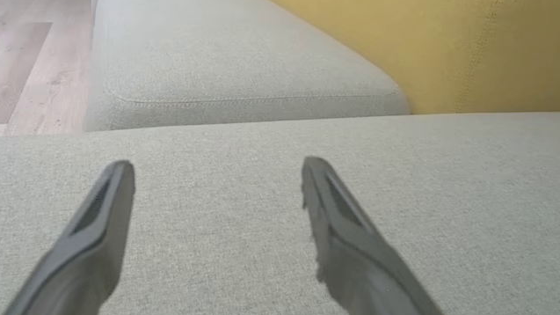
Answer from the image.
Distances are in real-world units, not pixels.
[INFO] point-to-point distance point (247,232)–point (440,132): 32 centimetres
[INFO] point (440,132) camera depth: 55 centimetres
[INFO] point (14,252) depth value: 28 centimetres
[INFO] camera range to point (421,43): 83 centimetres
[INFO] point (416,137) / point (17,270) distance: 43 centimetres
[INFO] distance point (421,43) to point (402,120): 31 centimetres
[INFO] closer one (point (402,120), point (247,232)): point (247,232)
